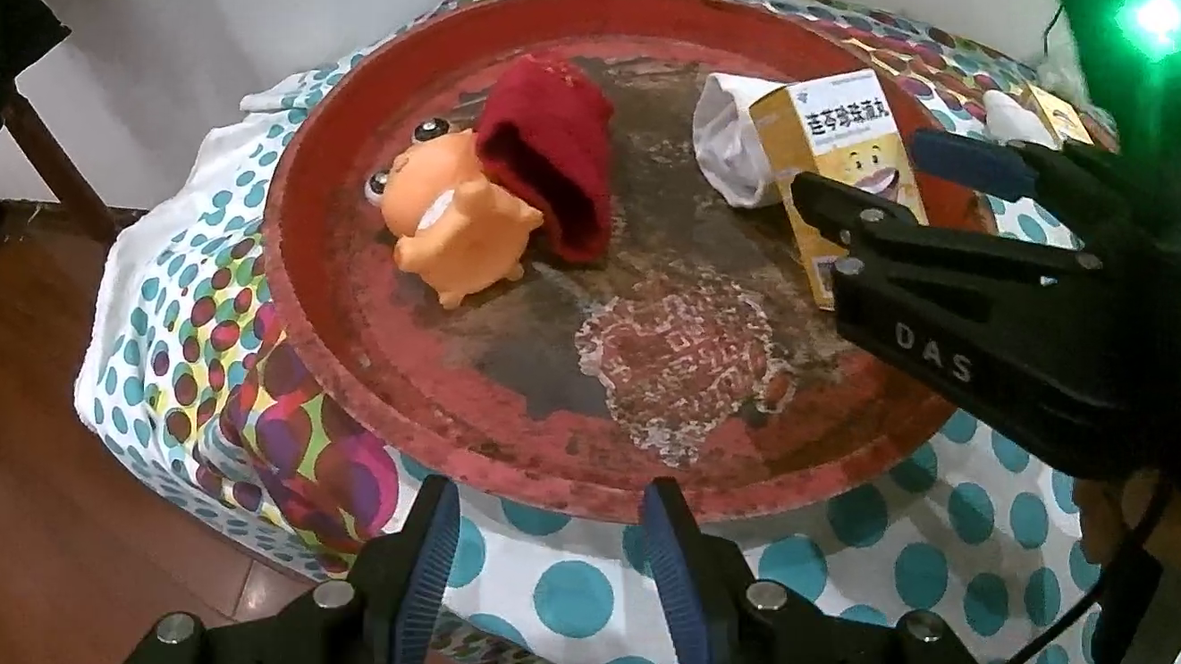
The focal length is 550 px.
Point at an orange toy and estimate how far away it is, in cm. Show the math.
Pixel: (460, 227)
Edge pixels: (400, 267), (497, 185)
Size in pixels = sqrt((497 - 400)^2 + (267 - 185)^2) = 127 px
Real size ≈ 4.2 cm
Depth = focal length * real size / size in pixels = 550 * 4.2 / 127 = 18.2 cm
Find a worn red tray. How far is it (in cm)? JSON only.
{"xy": [699, 320], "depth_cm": 20.5}
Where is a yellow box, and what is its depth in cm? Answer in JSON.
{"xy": [833, 127], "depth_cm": 16.9}
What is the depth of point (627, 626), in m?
0.150
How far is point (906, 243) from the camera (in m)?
0.115
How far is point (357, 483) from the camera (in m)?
0.179
